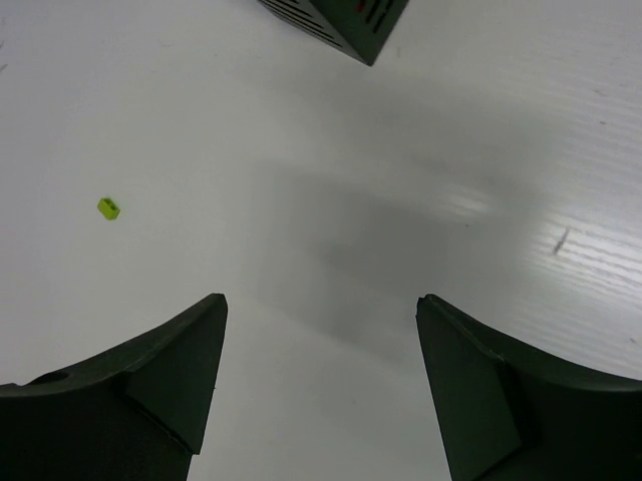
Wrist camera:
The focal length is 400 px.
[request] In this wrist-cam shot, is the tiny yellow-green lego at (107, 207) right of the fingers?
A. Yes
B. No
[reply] B. No
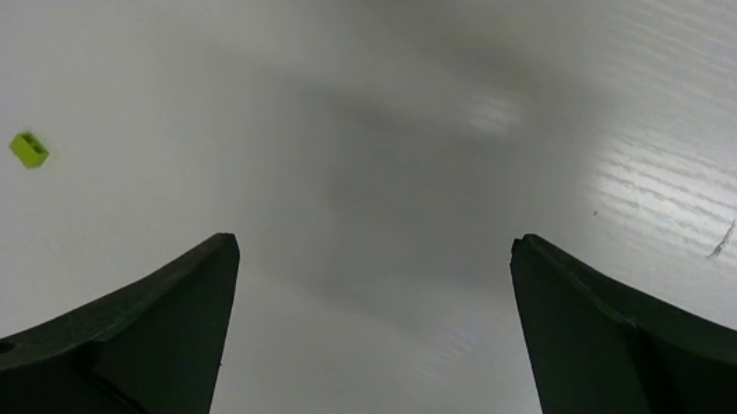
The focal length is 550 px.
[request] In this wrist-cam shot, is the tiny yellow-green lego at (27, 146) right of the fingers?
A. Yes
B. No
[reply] B. No
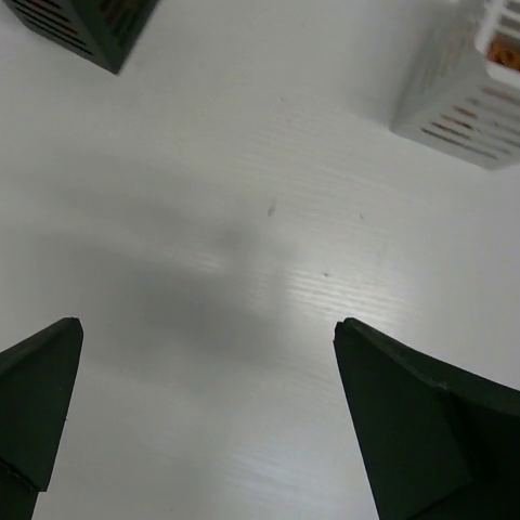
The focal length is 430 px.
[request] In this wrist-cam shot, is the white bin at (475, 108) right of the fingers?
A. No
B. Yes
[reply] B. Yes
